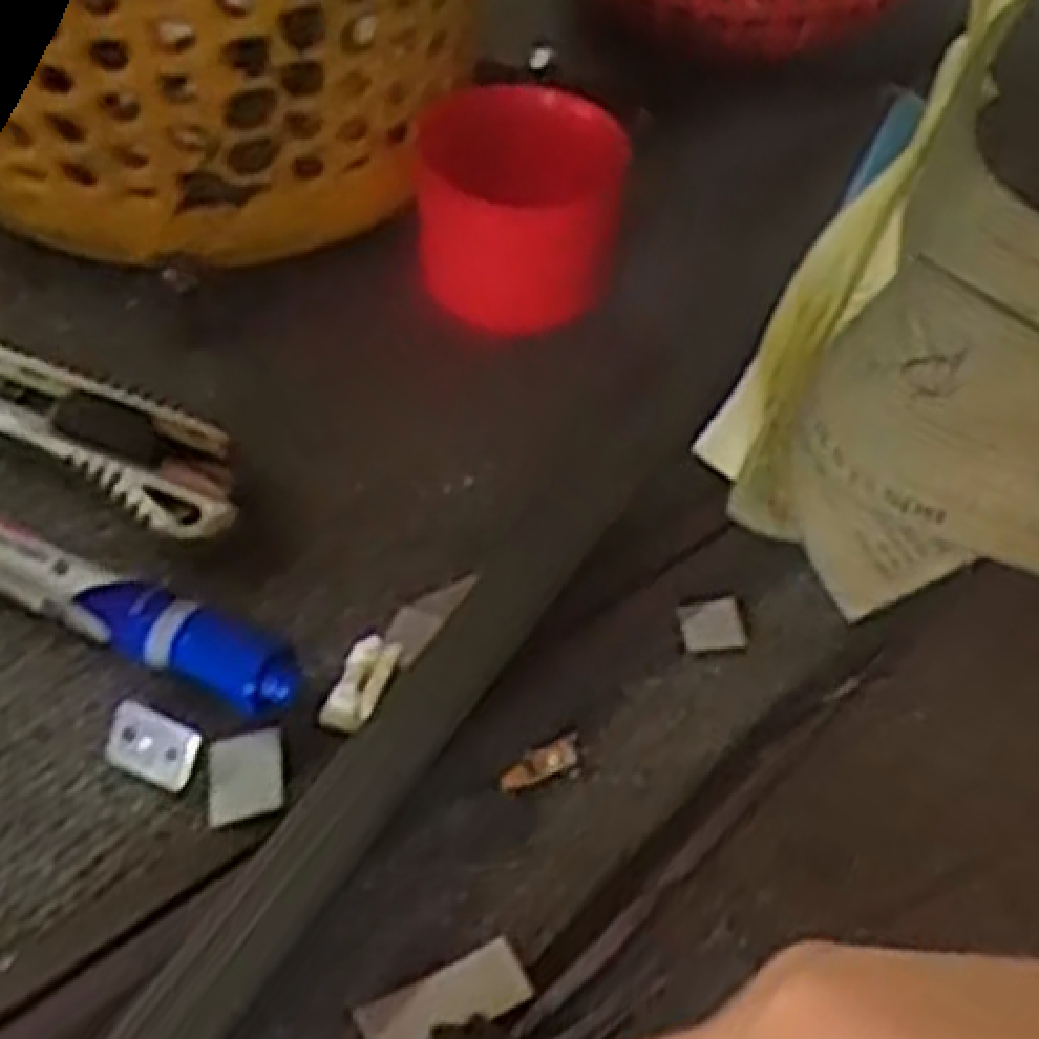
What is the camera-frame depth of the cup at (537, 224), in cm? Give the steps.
Opposite edges: (523, 84), (523, 336)
Actual span parallel to the image plane ≈ 7.8 cm
Span in the image = 336 - 84 = 252 px
Focal length ≈ 1550 px
Depth = focal length * actual span / span in the image = 1550 * 7.8 / 252 = 48.0 cm
